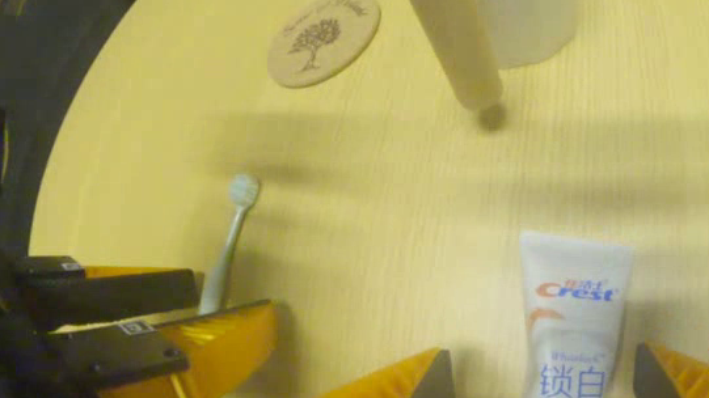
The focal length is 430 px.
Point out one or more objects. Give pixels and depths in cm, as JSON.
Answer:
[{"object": "coaster", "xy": [324, 39], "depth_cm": 27.0}, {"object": "toothpaste", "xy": [566, 373], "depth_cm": 12.2}]

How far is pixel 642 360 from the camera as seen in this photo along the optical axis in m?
0.117

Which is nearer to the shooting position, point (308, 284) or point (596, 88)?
point (596, 88)

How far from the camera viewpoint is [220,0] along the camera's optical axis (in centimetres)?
38.9

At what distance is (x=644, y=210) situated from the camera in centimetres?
14.6

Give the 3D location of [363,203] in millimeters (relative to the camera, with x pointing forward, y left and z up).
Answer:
(217, -5, -3)

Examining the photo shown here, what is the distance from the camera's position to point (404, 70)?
0.233 metres

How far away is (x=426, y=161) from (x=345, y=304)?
0.295 feet

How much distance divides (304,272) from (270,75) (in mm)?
156

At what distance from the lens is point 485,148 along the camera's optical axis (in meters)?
0.193

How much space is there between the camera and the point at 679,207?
138 millimetres

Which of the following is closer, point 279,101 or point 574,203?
point 574,203

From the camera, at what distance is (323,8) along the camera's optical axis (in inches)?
11.31

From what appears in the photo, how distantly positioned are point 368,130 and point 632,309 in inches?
6.57

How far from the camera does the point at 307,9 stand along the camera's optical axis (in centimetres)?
29.6

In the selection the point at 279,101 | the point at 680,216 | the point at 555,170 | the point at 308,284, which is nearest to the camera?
the point at 680,216

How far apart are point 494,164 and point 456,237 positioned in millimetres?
43

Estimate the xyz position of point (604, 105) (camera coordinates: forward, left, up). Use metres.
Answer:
(0.169, -0.116, 0.051)
